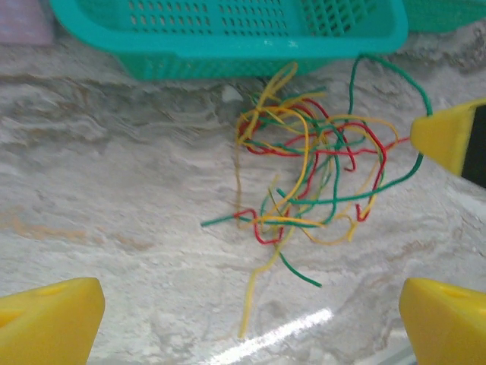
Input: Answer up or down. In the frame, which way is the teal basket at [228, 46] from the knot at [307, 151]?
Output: up
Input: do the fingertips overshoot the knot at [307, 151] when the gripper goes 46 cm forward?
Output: yes
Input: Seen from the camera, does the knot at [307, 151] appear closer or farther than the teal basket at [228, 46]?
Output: farther
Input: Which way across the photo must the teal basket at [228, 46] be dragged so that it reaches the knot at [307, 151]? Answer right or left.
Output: right
